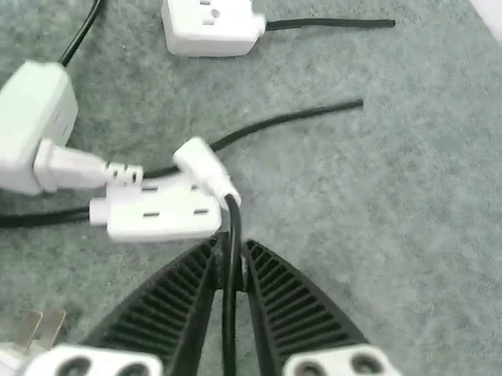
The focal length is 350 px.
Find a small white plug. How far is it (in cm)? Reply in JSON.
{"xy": [196, 158], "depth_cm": 15.9}
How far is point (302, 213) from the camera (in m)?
0.205
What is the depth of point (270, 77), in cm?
22.1
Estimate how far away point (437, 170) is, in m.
0.258
